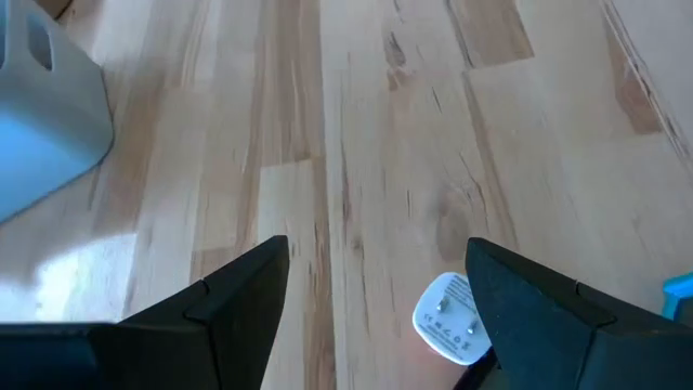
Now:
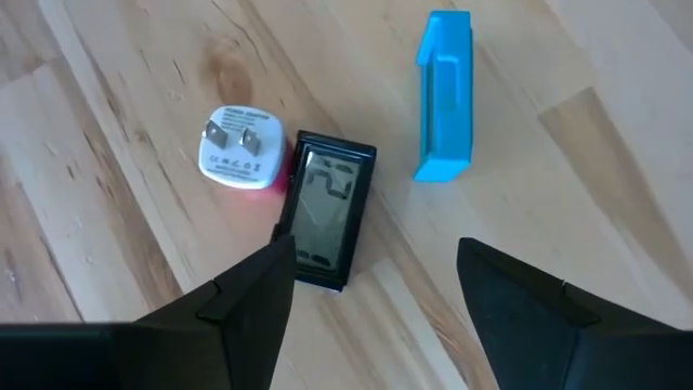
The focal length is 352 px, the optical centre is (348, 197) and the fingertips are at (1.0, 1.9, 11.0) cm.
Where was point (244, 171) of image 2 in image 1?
[452, 343]
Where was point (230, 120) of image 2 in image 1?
[455, 288]
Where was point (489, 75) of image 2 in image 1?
out of view
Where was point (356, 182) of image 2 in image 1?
out of view
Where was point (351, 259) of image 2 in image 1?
out of view
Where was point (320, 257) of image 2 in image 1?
out of view
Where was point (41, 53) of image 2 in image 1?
[310, 148]
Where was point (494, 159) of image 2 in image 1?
out of view
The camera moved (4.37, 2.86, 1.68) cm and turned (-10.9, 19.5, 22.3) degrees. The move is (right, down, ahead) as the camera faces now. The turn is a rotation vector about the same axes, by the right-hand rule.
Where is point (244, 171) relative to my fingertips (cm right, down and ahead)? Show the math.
Match in image 1: (452, 343)
Lens distortion: small
Corrected for the turn = (452, 343) rotated by (10.9, -19.5, -22.3) degrees = (360, 242)
Shift in x = 360 - 244 = 116 px
Pixels from centre = 360 - 348 = 12 px
Depth = (focal length × move right - pixels from centre × move ahead) / shift = (352 × 4.37 - 12 × 1.68) / 116 = (1538.24 - 20.16) / 116 = 1518.08 / 116 = 13.1 cm
Right of the camera = (x - centre x) × depth / focal length = (244 - 348) × 13.1 / 352 = -3.9 cm
Down from the camera = (y - centre y) × depth / focal length = (171 - 197) × 13.1 / 352 = -1.0 cm
Offset = (right, down, depth) - fingertips = (-3.9, -1.0, 13.1) - (1.0, 1.9, 11.0) = (-4.9, -2.9, 2.1) cm
Between the fingers? no
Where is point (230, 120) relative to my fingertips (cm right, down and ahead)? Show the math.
Match in image 1: (455, 288)
Lens distortion: small
Corrected for the turn = (455, 288) rotated by (10.9, -19.5, -22.3) degrees = (345, 196)
Shift in x = 345 - 230 = 115 px
Pixels from centre = 345 - 348 = -3 px
Depth = (focal length × move right - pixels from centre × move ahead) / shift = (352 × 4.37 - (-3) × 1.68) / 115 = (1538.24 - (-5.04)) / 115 = 1543.28 / 115 = 13.4 cm
Right of the camera = (x - centre x) × depth / focal length = (230 - 348) × 13.4 / 352 = -4.5 cm
Down from the camera = (y - centre y) × depth / focal length = (120 - 197) × 13.4 / 352 = -2.9 cm
Offset = (right, down, depth) - fingertips = (-4.5, -2.9, 13.4) - (1.0, 1.9, 11.0) = (-5.5, -4.8, 2.4) cm
Between the fingers? no
